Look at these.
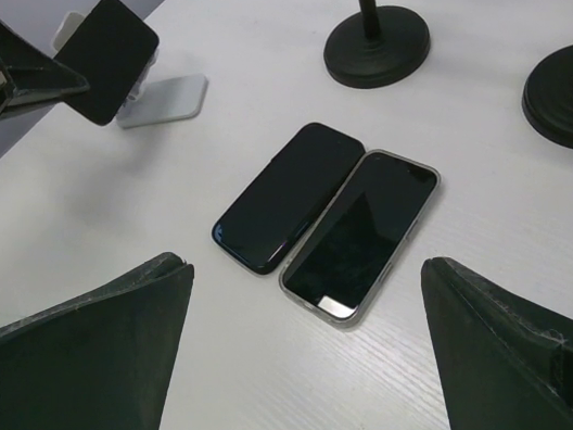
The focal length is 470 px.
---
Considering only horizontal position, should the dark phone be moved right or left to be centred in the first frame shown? right
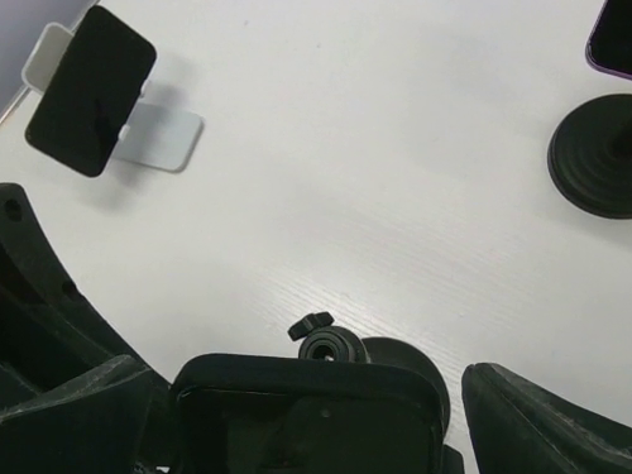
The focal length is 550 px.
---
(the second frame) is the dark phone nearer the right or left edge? left
